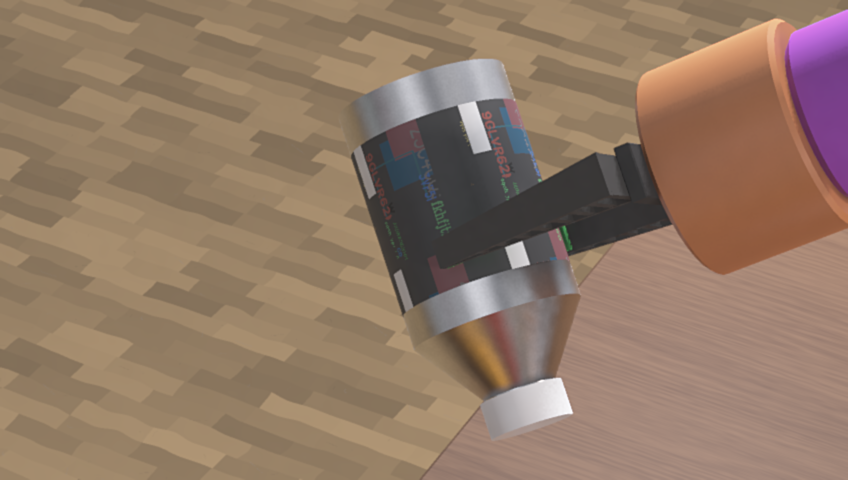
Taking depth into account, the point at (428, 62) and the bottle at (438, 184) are 1.57m apart.
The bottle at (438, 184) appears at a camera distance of 0.91m.
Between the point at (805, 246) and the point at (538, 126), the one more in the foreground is the point at (805, 246).
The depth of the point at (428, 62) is 2.47m.
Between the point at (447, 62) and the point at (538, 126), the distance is 0.13m.
